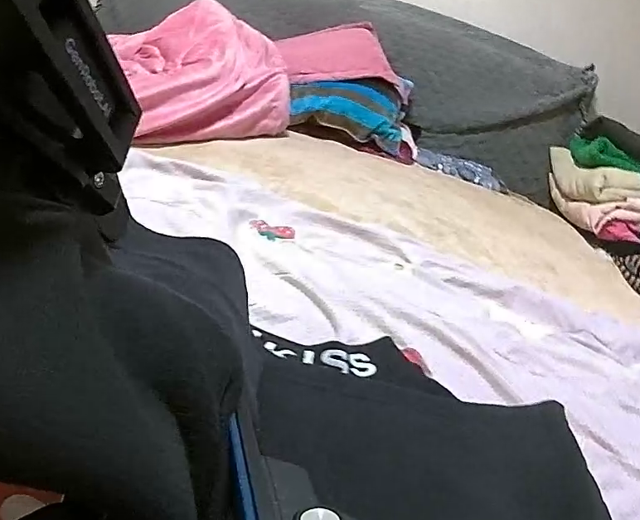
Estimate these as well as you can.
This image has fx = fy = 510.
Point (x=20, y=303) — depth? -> Around 7 centimetres.
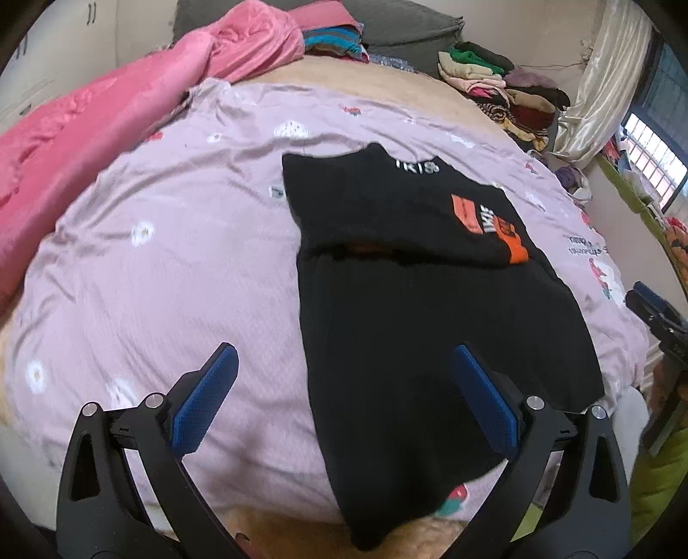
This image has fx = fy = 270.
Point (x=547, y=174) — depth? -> Around 66 centimetres.
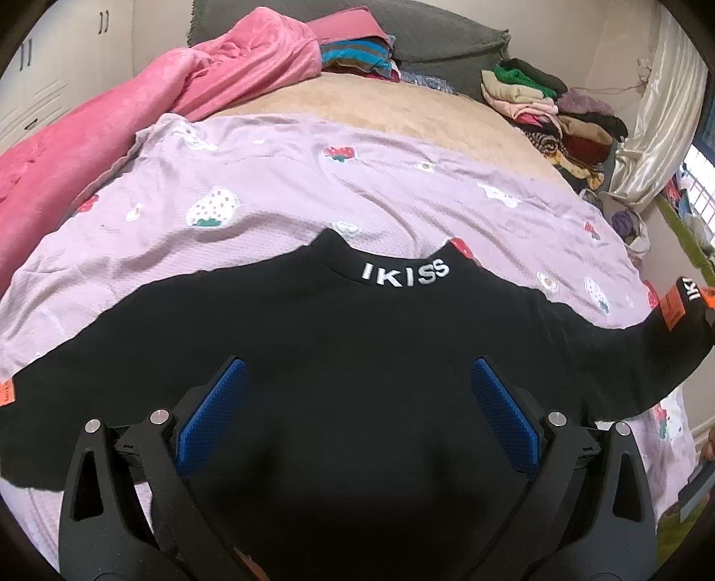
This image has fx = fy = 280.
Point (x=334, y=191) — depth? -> Around 34 centimetres.
